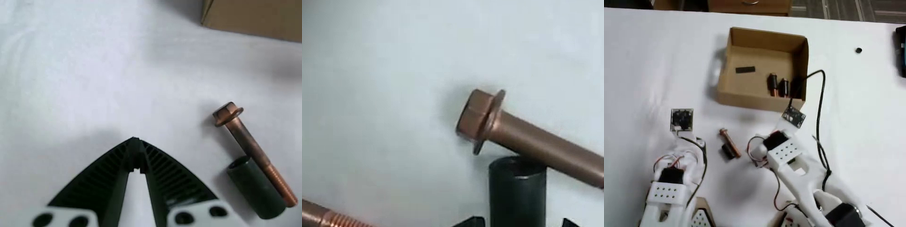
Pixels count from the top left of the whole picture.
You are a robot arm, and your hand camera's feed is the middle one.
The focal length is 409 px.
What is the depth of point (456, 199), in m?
0.139
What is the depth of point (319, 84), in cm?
13.1
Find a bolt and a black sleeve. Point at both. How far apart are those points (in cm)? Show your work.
Bolt: pixel (571, 163), depth ≈ 12.1 cm
Black sleeve: pixel (517, 214), depth ≈ 12.6 cm
Gap across the image ≈ 2.2 cm
Depth gap = 12.6 − 12.1 = 0.5 cm
Straight-line distance = √(gap across the image² + depth gap²) = √(2.2² + 0.5²) = 2.3 cm
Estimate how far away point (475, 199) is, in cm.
13.8
